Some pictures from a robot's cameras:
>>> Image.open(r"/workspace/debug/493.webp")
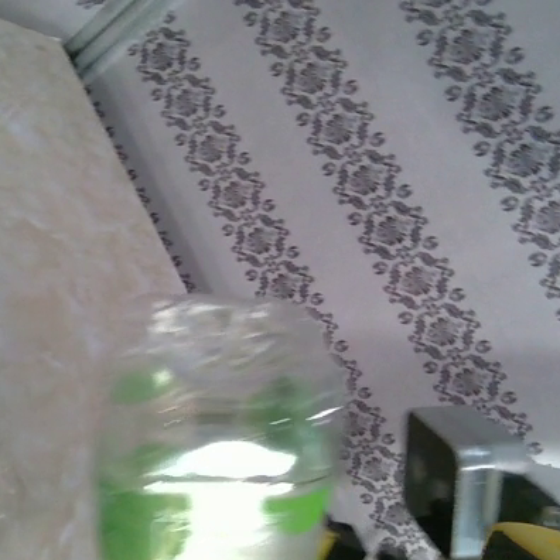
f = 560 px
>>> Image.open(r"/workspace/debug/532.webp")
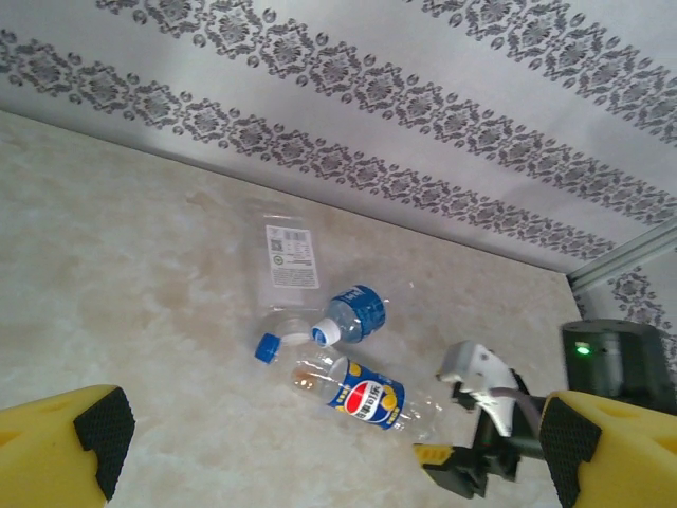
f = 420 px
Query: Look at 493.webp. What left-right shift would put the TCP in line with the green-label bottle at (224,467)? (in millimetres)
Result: Measured left/right from the fingertips, the green-label bottle at (224,467) sits 4mm right.
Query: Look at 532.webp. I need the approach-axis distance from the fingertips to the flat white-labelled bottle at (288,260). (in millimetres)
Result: The approach-axis offset between the TCP and the flat white-labelled bottle at (288,260) is 382mm.
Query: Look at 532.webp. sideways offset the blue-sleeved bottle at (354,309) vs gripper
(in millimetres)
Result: The TCP must translate sideways to align with the blue-sleeved bottle at (354,309), by 24mm right.
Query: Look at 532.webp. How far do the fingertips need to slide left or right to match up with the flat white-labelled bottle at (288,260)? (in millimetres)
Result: Taken left-right from the claw, the flat white-labelled bottle at (288,260) is located 56mm left.
